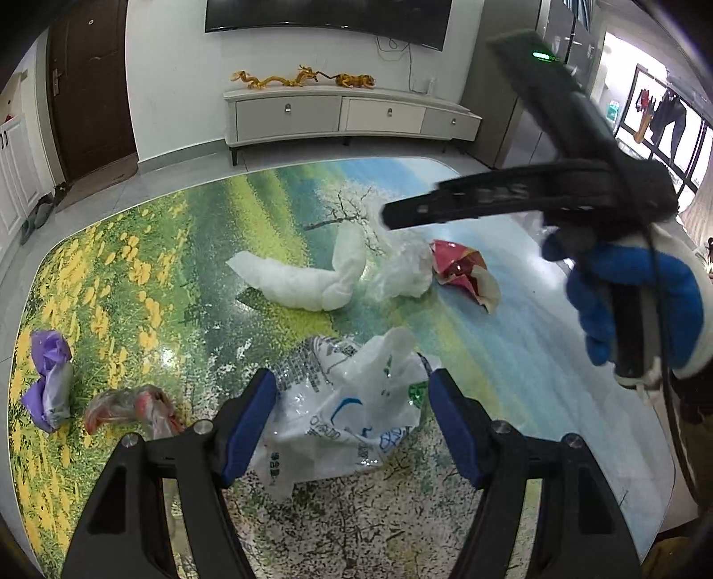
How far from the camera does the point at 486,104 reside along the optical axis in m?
1.542

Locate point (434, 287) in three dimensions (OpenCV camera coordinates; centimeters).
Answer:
(6.1, -0.9, 19.8)

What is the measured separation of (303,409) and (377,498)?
0.062 m

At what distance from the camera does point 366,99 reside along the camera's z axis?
1.275m

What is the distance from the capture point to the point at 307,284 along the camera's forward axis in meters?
0.155

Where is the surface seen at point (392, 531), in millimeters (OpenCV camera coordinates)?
(19, 111, 95)

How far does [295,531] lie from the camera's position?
0.091 metres

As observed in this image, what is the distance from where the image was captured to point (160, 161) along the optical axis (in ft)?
4.037

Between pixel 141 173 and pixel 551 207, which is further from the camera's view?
pixel 141 173

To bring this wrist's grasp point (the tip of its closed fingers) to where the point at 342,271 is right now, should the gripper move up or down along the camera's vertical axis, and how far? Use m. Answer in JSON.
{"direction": "up", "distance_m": 0.051}

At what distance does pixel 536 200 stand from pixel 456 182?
0.120 feet

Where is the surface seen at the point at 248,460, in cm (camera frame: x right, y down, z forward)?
(-3.4, 5.2, 7.4)

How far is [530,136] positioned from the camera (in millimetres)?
1521

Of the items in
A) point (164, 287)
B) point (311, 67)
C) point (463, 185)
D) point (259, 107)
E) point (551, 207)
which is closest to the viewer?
point (551, 207)

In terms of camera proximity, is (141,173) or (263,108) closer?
(263,108)

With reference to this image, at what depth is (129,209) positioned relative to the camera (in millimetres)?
224

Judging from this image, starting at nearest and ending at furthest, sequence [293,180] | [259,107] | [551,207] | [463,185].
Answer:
[551,207] < [463,185] < [293,180] < [259,107]

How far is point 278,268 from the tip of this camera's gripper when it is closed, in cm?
7.8

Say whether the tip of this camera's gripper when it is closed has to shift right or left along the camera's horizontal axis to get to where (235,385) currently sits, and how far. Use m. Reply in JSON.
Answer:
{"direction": "left", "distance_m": 0.064}

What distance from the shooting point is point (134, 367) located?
0.417 ft

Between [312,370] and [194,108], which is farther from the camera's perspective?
[194,108]

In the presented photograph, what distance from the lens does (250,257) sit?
16.9cm

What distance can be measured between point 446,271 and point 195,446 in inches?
7.05

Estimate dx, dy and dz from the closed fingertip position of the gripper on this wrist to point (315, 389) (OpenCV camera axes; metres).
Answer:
(-0.014, 0.000, -0.029)

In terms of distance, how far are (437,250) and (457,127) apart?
2.055 m

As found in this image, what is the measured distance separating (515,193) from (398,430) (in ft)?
0.364

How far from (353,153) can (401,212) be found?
156.4 cm
